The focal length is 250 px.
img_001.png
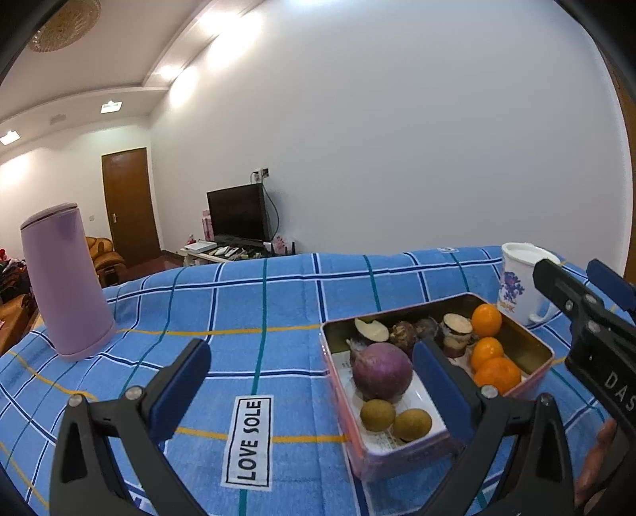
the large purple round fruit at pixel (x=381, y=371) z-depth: 16.7 cm
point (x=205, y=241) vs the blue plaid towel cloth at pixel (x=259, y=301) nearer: the blue plaid towel cloth at pixel (x=259, y=301)
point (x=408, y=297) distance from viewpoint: 32.9 cm
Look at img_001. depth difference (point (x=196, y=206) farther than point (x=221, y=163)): 52.6 cm
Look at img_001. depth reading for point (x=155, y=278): 37.1 cm
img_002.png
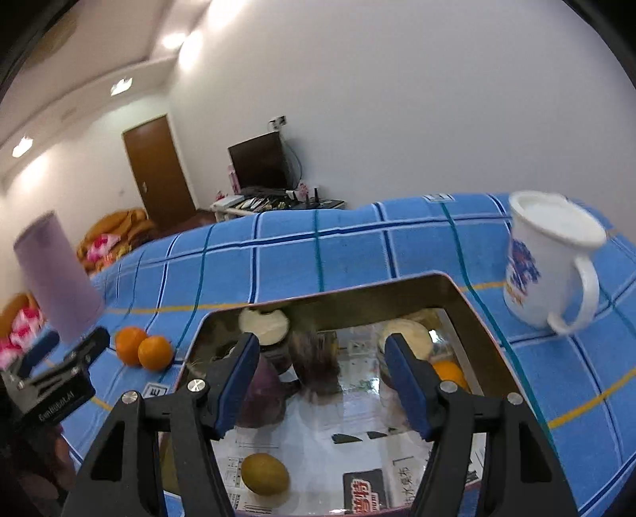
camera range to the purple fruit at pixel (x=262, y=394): 12.5 cm
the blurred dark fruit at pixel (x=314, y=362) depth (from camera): 15.7 cm
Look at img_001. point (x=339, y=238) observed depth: 154.7 cm
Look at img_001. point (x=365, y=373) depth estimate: 17.5 cm
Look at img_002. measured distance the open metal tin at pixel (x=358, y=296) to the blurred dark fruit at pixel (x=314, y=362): 6.1 cm
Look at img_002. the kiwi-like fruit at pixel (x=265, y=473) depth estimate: 9.7 cm
